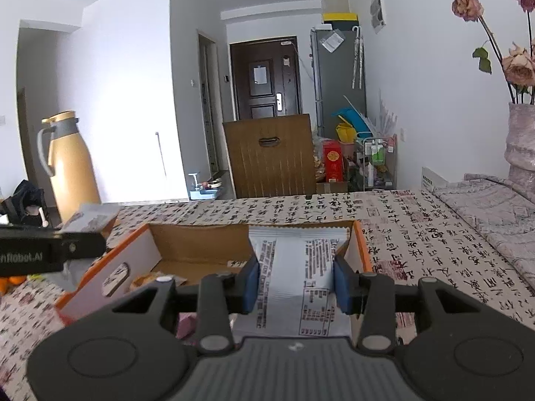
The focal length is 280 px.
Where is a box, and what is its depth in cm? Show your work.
Position in the image: (332, 148)
Endpoints: (331, 139), (335, 182)
Size in the image = sqrt((335 - 331)**2 + (182 - 139)**2) = 43 px
Physical size ~ 31.3 cm
Distance = focal length * physical size / size in the image = 280 * 31.3 / 43 = 203.8 cm
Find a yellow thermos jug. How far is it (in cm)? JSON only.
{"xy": [69, 166], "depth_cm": 51.6}
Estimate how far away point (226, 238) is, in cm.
38.8
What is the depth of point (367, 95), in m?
2.752
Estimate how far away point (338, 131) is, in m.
2.609
